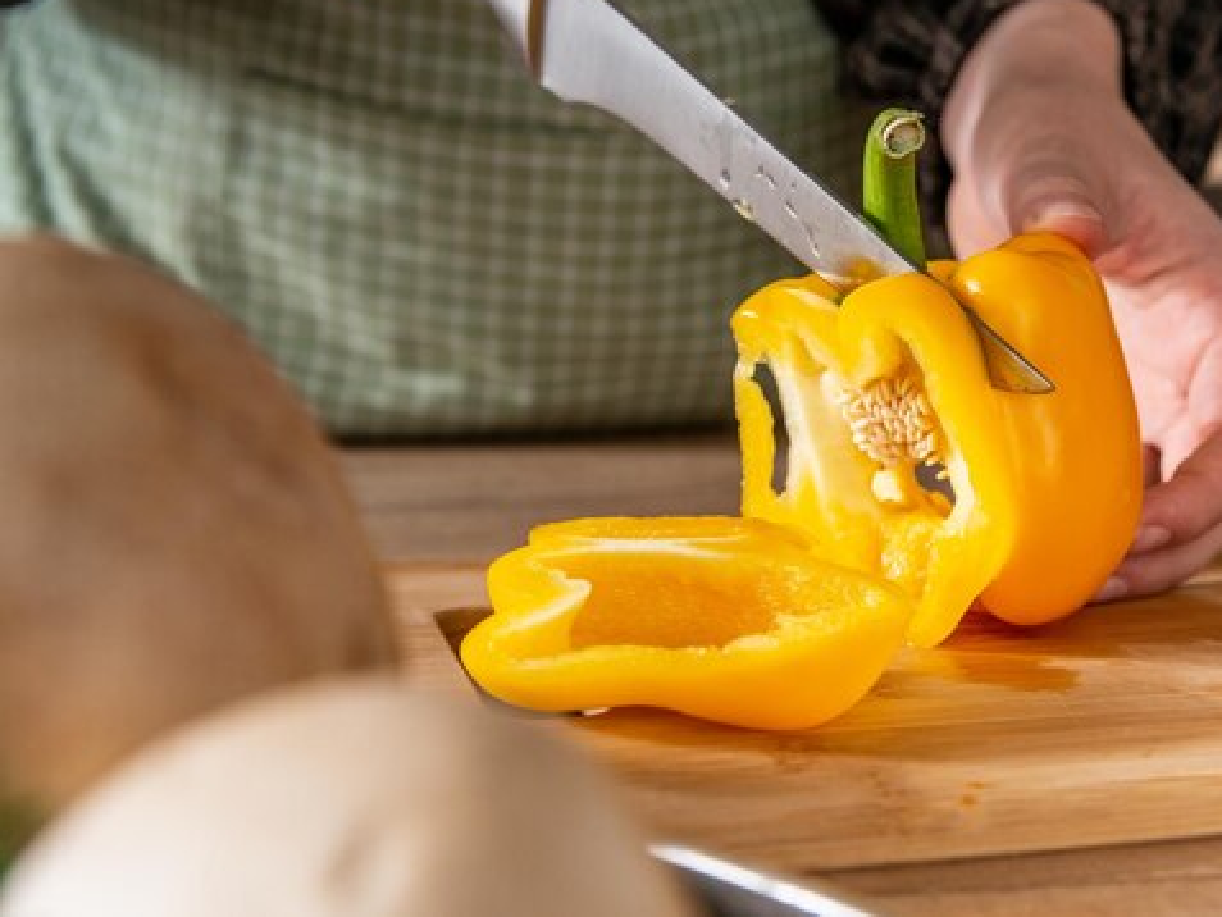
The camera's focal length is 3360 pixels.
How far is the pepper slice @ <682, 621> from where the picture was taken?

731 mm

If I'm looking through this camera, how far away is the spot at pixel <616, 418>?

1086 mm

Could you figure out which of the spot at pixel <359, 154> and the spot at pixel <651, 106> is farther away?

the spot at pixel <359, 154>

Compute the depth of the spot at pixel <134, 628> in camera coordinates.

518 mm

